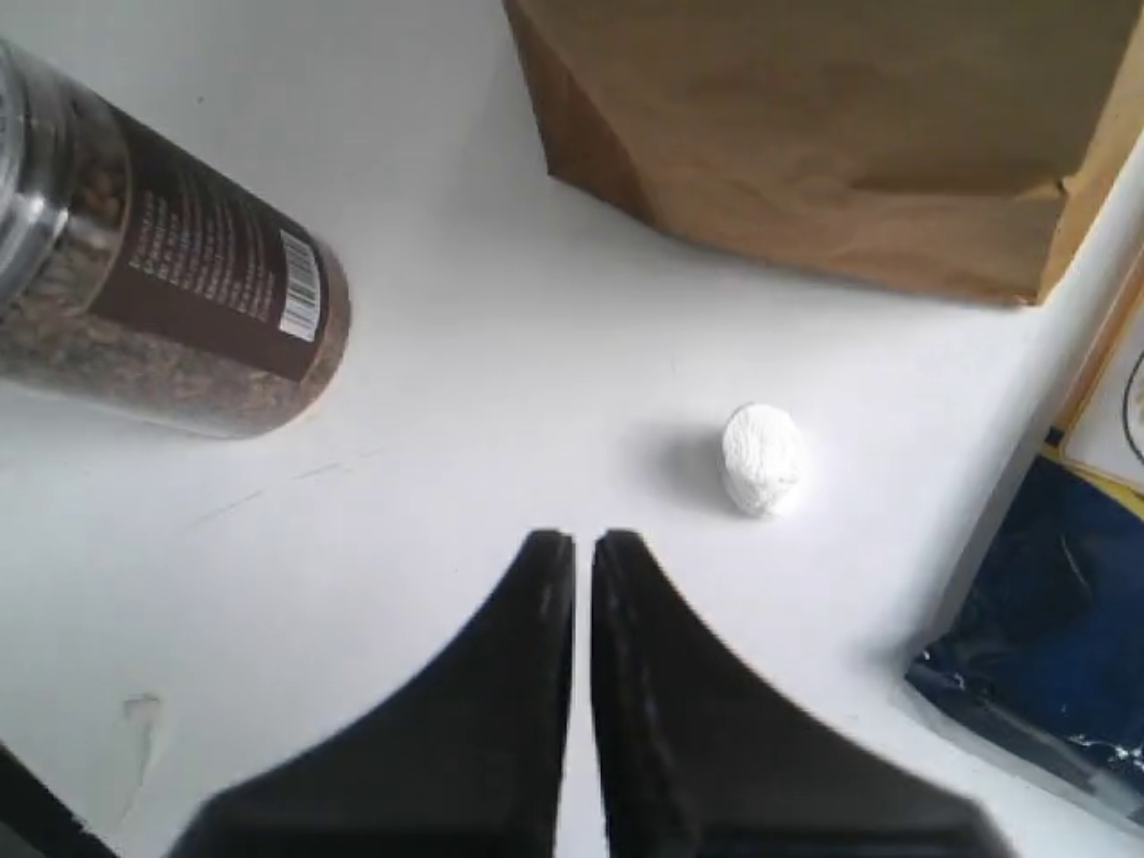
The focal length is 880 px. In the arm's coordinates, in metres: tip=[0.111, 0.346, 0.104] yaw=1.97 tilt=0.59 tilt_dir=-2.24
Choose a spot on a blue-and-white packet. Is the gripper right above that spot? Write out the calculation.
Blue-and-white packet: pixel (1037, 662)
Going straight down, the gripper lands at: (704, 592)
Offset right in the picture ≈ 0.073 m
Offset up in the picture ≈ -0.010 m
Picture right, in the arm's axes = (cos(yaw), sin(yaw)) = (cos(1.97), sin(1.97)) = (-0.389, 0.921)
Picture up, in the arm's axes = (-sin(yaw), cos(yaw)) = (-0.921, -0.389)
Move = offset right × picture right + offset up × picture up = 0.073 × (-0.389, 0.921) + (-0.010) × (-0.921, -0.389) = (-0.019, 0.071) m
Goal = tip + move = (0.111, 0.346) + (-0.019, 0.071) = (0.092, 0.417) m
Distance to move = √((-0.019)² + 0.071²) = 0.073 m
Lined up (within 0.02 m)? 0.073 ≥ 0.02, so no
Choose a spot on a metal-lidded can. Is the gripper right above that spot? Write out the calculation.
Metal-lidded can: pixel (161, 286)
Going straight down, the gripper lands at: (704, 592)
Offset right in the picture ≈ -0.116 m
Offset up in the picture ≈ 0.070 m
Picture right, in the arm's axes = (cos(yaw), sin(yaw)) = (cos(1.97), sin(1.97)) = (-0.389, 0.921)
Picture up, in the arm's axes = (-sin(yaw), cos(yaw)) = (-0.921, -0.389)
Move = offset right × picture right + offset up × picture up = -0.116 × (-0.389, 0.921) + 0.070 × (-0.921, -0.389) = (-0.019, -0.134) m
Goal = tip + move = (0.111, 0.346) + (-0.019, -0.134) = (0.092, 0.212) m
Distance to move = √((-0.019)² + (-0.134)²) = 0.135 m
Lined up (within 0.02 m)? 0.135 ≥ 0.02, so no
